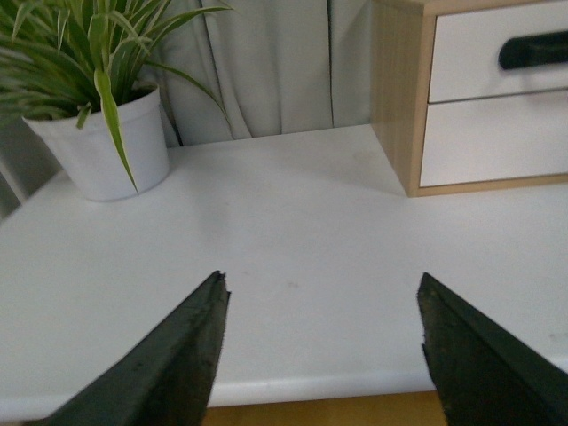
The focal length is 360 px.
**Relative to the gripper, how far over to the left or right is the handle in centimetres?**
22 cm to the right

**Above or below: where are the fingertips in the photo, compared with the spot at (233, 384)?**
above

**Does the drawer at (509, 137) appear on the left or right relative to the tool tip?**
right

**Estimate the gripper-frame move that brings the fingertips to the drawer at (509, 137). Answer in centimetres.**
24 cm to the right, 4 cm down, 29 cm forward

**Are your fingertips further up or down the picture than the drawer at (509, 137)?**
down

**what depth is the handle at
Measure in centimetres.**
31 cm

